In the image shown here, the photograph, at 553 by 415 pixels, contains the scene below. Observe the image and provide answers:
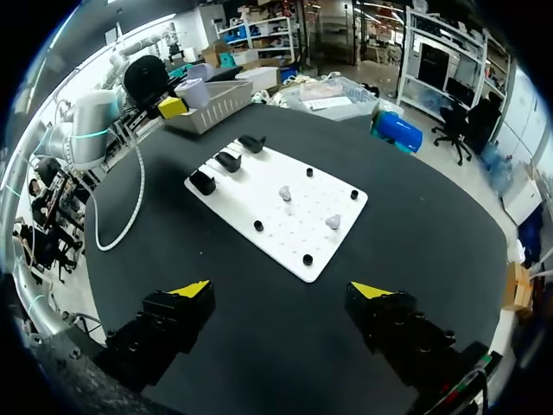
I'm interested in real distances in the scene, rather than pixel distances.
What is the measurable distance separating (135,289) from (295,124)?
480 mm

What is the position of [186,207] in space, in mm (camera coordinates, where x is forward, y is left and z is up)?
(296, 169, 16)

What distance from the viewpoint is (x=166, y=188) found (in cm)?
33.4

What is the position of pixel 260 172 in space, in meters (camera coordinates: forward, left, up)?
(0.306, 0.034, 0.077)

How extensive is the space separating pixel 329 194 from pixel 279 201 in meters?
0.08

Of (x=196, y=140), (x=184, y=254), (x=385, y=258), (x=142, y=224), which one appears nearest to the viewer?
(x=385, y=258)

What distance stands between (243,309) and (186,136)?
49.6 centimetres

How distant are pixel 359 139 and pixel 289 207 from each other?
0.786 ft

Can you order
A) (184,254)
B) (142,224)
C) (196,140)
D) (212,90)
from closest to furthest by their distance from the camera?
1. (184,254)
2. (142,224)
3. (196,140)
4. (212,90)

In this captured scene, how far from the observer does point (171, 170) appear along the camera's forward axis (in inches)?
14.43

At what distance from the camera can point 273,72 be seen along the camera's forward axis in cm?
140.3

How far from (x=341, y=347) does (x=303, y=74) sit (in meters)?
3.72

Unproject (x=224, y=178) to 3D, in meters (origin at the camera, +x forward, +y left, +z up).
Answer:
(0.310, 0.100, 0.069)

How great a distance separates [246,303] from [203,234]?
125 millimetres

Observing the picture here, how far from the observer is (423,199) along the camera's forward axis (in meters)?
0.25

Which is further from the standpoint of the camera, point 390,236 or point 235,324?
point 390,236

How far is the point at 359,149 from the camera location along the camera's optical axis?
32.8cm

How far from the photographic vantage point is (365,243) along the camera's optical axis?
0.23 meters

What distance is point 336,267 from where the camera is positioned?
21.3 cm

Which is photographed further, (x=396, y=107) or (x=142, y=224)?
(x=396, y=107)

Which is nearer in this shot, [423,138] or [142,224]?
[142,224]

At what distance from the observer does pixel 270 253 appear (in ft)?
0.75

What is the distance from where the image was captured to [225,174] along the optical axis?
316 millimetres
